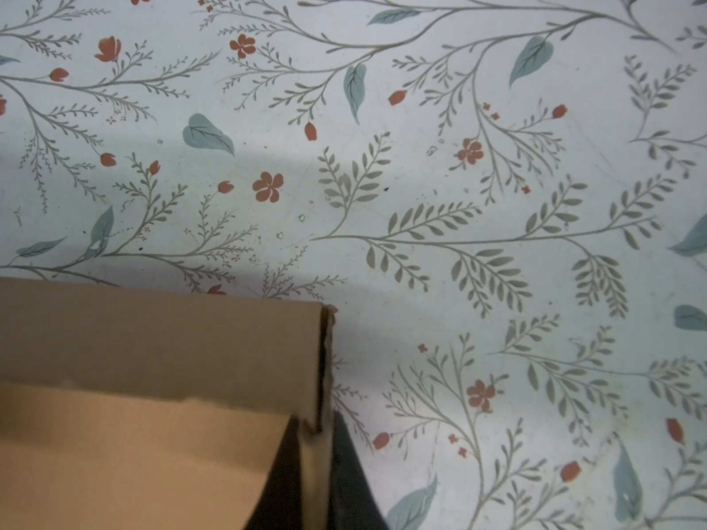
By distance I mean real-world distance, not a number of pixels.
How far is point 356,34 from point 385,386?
17.9cm

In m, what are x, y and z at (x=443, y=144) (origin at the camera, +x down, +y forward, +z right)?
(-0.060, 0.164, 0.046)

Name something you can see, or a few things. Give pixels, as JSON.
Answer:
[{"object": "cardboard", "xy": [115, 349]}]

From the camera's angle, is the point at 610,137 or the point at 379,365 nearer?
the point at 379,365

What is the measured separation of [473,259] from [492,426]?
74 mm

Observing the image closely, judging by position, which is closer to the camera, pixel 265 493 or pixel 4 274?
pixel 265 493

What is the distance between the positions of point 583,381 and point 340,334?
0.379 ft

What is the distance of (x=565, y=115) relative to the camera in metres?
0.170

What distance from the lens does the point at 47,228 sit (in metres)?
0.143

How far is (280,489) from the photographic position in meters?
0.063

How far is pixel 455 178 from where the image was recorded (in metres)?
0.162

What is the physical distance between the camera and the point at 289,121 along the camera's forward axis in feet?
0.523

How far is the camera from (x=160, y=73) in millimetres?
157

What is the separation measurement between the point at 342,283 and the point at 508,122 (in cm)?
11.9

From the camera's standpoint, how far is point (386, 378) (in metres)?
0.149

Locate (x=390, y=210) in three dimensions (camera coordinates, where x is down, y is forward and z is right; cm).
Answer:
(-2.7, 15.8, 1.8)

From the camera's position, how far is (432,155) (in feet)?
0.534

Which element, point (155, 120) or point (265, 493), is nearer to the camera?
point (265, 493)
